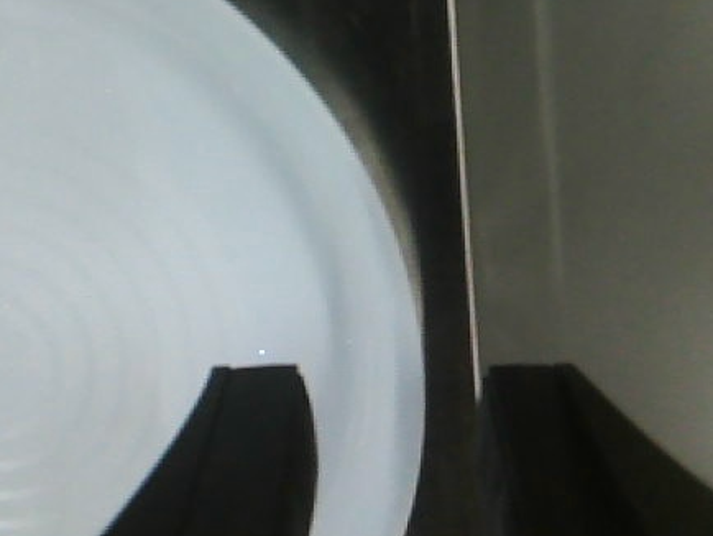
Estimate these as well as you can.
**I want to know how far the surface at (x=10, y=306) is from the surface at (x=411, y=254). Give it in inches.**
Approximately 3.2 inches.

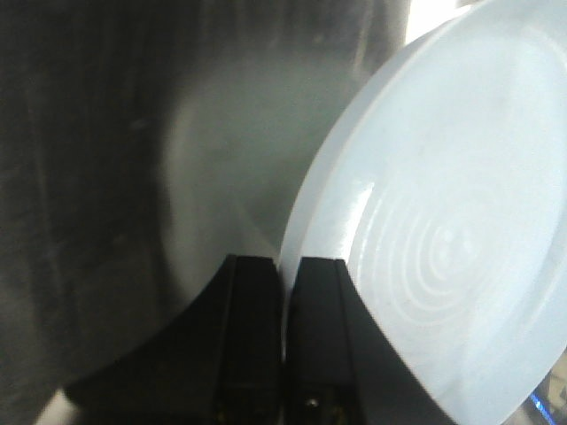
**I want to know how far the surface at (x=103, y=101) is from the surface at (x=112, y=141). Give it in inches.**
Approximately 0.7 inches.

